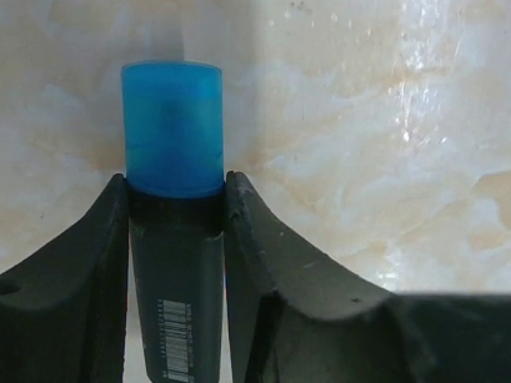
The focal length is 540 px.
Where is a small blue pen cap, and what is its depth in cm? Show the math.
Location: (171, 90)
Endpoints: (171, 61), (174, 197)
Size in the image = √((174 - 171)² + (197 - 61)²) = 136 px
Physical size ≈ 3.3 cm
Depth = focal length · physical size / size in the image = 540 · 3.3 / 136 = 13.1 cm
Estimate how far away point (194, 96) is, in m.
0.126
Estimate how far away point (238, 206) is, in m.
0.116
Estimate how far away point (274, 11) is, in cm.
14.4
